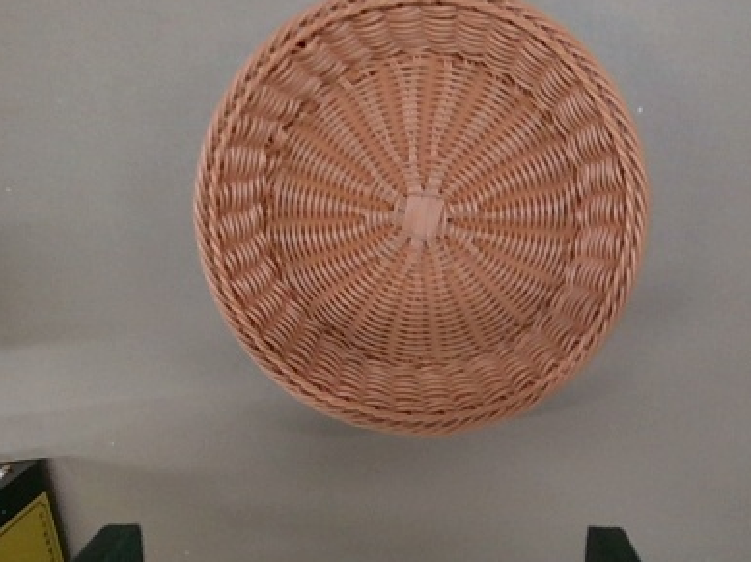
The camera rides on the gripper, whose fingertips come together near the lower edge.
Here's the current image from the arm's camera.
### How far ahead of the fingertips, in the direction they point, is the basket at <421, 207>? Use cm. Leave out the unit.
37.6

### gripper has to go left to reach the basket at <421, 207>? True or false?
false

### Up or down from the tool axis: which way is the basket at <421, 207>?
up

